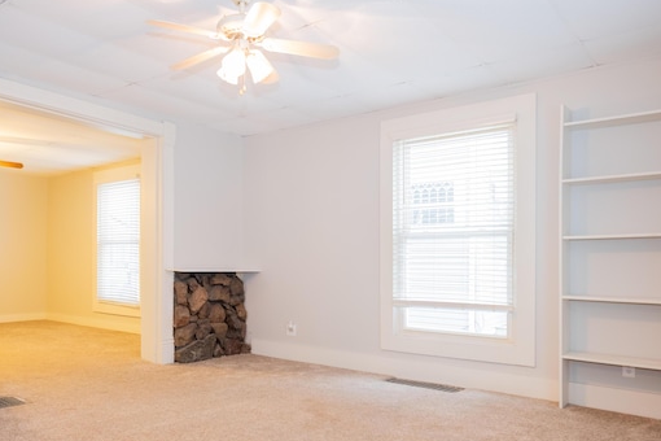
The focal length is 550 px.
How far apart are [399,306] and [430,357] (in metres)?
0.47

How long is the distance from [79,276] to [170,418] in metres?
5.35

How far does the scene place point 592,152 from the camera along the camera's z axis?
11.7ft

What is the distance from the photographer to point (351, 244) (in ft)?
15.5

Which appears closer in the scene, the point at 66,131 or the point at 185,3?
the point at 185,3

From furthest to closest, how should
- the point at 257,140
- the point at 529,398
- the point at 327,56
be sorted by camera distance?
the point at 257,140, the point at 529,398, the point at 327,56

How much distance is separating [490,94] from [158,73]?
2362mm

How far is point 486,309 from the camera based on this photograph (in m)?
3.96

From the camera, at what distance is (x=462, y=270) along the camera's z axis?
4116 mm

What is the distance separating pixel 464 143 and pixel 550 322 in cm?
144

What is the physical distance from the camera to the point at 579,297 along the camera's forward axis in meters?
3.34

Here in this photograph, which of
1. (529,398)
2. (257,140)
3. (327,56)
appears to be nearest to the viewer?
(327,56)

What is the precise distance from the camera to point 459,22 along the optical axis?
297 cm

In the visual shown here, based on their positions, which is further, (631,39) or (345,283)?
(345,283)

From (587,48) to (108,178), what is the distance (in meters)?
6.12

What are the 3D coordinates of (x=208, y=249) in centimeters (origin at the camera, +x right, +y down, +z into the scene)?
(-116, 28, 518)

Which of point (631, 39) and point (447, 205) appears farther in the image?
point (447, 205)

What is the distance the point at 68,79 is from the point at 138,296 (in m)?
3.60

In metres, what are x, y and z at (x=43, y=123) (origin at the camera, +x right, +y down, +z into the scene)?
(-2.72, -0.91, 5.18)

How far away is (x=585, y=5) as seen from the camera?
275 cm

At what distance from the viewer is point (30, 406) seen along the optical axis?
3.30 meters

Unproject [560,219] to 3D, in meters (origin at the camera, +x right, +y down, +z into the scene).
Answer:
(1.44, 0.00, 3.42)

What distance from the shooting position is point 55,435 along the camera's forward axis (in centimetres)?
279
